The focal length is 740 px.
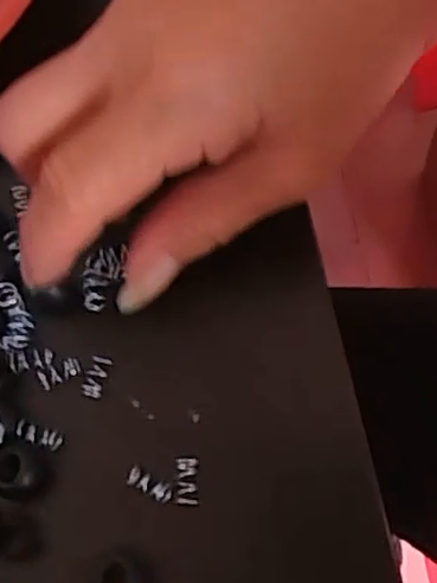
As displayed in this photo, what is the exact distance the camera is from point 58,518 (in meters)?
0.224

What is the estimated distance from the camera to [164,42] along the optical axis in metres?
0.188

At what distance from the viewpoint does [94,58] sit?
198 millimetres

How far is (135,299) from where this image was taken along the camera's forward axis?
0.219 m

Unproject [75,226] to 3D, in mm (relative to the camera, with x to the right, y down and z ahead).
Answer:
(-38, -18, 194)

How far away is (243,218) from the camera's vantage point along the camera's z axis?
0.210m

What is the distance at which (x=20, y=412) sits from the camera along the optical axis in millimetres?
227

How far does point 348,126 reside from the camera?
0.201 metres

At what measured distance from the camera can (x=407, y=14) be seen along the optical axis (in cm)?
20.2

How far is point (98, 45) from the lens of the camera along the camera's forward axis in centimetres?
20.2

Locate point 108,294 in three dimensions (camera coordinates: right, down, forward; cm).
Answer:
(-3.6, 0.0, 23.7)
